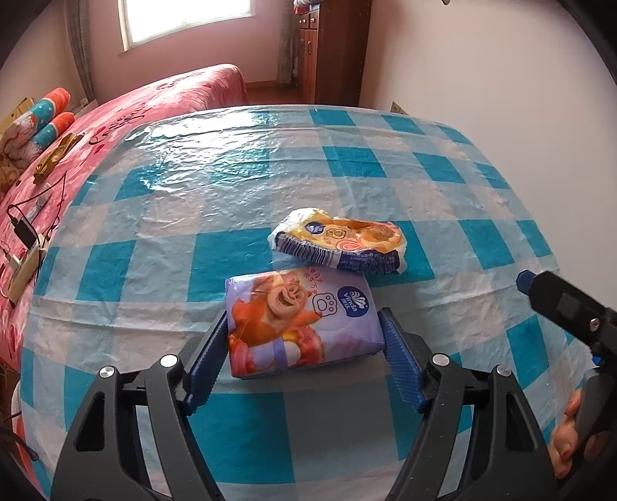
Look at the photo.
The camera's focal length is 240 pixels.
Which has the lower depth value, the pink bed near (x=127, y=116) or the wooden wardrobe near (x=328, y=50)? The pink bed is closer.
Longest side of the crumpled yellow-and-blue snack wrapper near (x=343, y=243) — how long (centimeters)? About 7.5 centimeters, I think.
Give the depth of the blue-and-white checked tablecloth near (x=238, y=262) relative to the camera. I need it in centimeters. Around 15.3 centimeters.
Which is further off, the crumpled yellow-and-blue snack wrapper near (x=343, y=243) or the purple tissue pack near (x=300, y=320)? It would be the crumpled yellow-and-blue snack wrapper.
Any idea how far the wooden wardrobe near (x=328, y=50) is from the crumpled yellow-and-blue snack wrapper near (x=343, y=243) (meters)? Looks like 1.500 meters.
